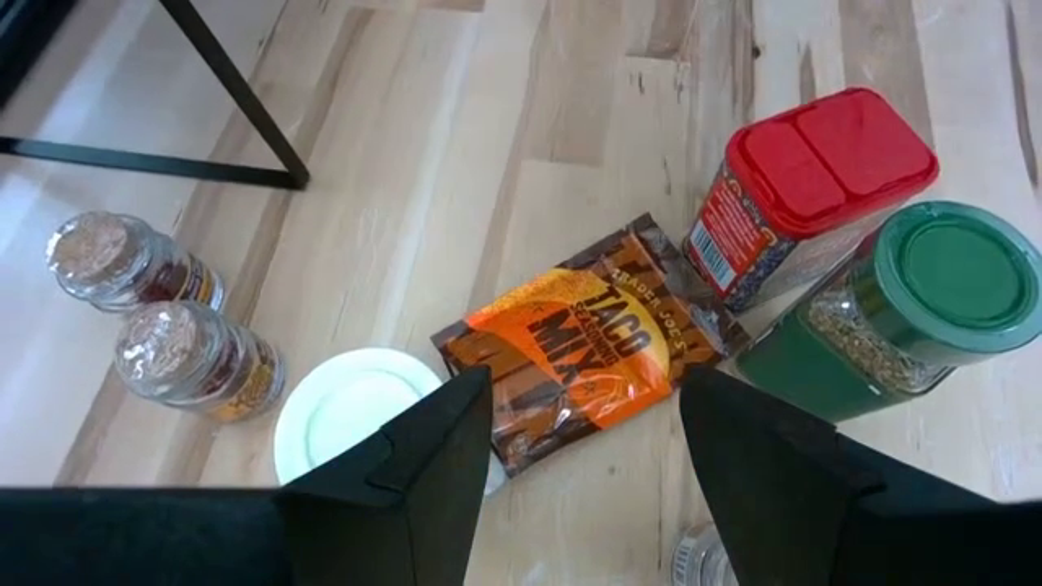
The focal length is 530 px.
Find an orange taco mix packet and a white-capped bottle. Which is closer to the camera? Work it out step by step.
Orange taco mix packet: pixel (580, 341), depth ≈ 22.9 cm
White-capped bottle: pixel (360, 414), depth ≈ 12.9 cm
Depths: 12.9 < 22.9
Closer to the camera: white-capped bottle
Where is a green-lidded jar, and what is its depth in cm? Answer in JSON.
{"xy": [912, 310], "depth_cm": 13.5}
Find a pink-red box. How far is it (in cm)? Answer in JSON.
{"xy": [808, 186], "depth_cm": 18.0}
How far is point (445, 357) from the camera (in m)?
0.221
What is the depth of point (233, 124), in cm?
30.5
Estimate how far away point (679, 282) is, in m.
0.252
